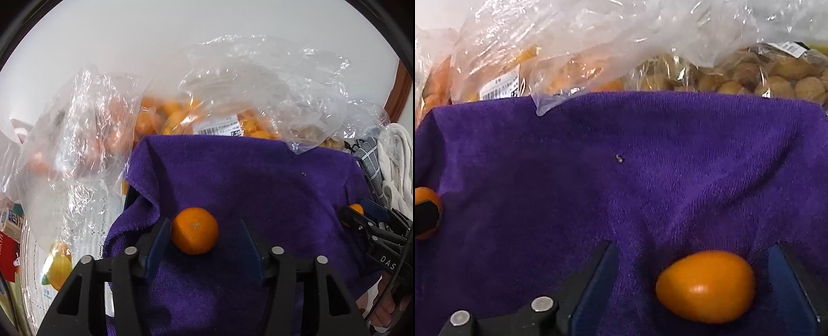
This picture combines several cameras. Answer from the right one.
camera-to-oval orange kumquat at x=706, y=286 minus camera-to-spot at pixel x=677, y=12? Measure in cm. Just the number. -7.0
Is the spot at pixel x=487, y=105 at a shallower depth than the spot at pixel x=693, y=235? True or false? false
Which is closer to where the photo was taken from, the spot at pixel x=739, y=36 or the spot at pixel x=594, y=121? spot at pixel x=739, y=36
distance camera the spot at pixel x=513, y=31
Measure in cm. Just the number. 23.1
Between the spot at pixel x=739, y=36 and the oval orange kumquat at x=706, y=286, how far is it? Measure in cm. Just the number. 14.3
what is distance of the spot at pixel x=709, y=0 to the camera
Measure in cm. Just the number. 16.1
